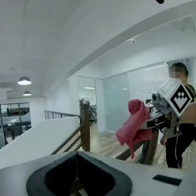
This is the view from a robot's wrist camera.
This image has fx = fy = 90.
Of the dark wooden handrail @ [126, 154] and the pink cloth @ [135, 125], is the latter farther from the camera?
Nope.
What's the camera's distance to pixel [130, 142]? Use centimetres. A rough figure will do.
22 centimetres.
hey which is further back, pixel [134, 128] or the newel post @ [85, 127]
The newel post @ [85, 127].
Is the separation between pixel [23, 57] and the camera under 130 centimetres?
Nope.
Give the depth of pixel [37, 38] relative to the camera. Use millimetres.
2295 millimetres.
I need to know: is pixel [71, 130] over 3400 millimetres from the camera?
Nope.
